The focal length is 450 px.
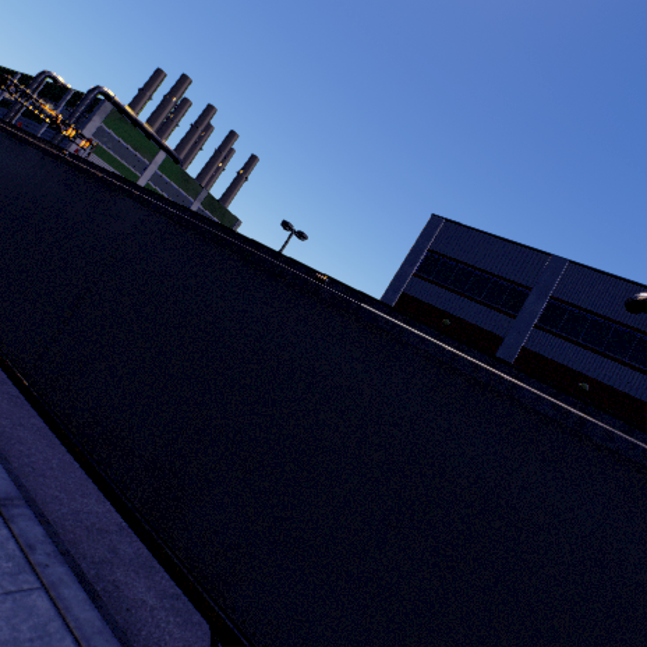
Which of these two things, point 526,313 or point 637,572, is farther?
point 526,313

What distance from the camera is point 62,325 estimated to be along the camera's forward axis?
5.77 metres

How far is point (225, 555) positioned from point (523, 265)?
25.0 metres

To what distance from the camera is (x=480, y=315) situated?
81.9 feet

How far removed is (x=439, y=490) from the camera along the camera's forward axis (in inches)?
123

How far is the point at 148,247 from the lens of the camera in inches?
220

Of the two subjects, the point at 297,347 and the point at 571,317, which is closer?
the point at 297,347

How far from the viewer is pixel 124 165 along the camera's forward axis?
55683 millimetres

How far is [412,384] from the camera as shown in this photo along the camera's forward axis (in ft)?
11.5

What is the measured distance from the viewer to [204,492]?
402cm

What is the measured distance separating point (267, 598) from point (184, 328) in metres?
2.65

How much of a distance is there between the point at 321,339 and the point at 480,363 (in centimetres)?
141

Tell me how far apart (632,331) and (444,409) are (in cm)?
2307

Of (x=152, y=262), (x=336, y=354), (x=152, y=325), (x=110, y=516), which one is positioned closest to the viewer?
(x=336, y=354)

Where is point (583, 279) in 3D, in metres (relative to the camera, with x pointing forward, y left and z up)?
(23.02, -14.22, 2.39)

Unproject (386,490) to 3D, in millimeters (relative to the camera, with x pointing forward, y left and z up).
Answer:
(3307, -484, -1235)

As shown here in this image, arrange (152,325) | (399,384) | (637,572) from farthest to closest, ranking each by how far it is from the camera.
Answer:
(152,325) > (399,384) > (637,572)

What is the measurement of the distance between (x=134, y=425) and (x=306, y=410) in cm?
192

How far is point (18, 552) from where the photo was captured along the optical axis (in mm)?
4673

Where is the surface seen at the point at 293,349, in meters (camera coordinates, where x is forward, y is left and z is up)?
(4.12, 0.25, -0.23)

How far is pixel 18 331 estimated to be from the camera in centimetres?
612

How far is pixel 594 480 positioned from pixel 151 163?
2484 inches

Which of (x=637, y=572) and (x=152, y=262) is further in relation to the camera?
(x=152, y=262)
